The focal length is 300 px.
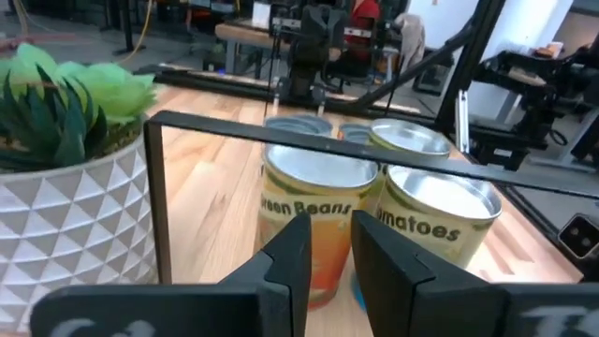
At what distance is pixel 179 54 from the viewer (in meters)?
3.553

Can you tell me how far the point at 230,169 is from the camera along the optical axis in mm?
427

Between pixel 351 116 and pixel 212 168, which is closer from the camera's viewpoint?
pixel 212 168

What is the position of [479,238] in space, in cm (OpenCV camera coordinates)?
(10.1, 3.8, 17.1)

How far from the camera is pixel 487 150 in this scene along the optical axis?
79.4cm

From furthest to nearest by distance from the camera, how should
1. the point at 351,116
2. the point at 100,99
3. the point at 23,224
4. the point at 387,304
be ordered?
the point at 351,116
the point at 100,99
the point at 23,224
the point at 387,304

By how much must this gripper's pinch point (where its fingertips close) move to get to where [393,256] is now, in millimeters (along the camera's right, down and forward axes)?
(11, 1, -39)

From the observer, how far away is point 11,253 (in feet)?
0.550

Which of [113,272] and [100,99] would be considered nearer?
[100,99]

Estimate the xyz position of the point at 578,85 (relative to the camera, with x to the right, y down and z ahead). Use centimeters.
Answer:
(67.4, -20.9, 73.1)

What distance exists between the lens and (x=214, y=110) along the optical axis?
62.7 cm

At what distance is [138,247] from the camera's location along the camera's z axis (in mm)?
222

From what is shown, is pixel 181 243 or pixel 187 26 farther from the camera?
pixel 187 26

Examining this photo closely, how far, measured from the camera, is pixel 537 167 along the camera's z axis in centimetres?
298.9

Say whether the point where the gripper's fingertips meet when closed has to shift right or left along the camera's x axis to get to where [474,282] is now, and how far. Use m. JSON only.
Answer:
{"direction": "right", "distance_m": 0.023}

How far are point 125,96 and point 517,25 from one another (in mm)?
4698

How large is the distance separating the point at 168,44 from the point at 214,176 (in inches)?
166.64

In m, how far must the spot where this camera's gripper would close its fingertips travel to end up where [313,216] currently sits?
0.056

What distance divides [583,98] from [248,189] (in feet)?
2.823

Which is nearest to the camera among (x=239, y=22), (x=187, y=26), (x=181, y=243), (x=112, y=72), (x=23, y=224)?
(x=23, y=224)

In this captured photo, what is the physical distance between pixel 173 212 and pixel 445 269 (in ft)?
1.048

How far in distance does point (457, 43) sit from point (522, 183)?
2.369ft

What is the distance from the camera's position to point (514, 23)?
363.1 cm

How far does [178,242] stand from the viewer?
294mm

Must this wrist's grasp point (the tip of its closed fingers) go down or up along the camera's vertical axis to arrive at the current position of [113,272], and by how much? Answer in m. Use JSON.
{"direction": "down", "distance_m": 0.052}

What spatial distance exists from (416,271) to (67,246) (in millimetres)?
204

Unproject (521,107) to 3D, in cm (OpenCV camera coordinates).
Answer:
(60.2, -17.6, 82.3)
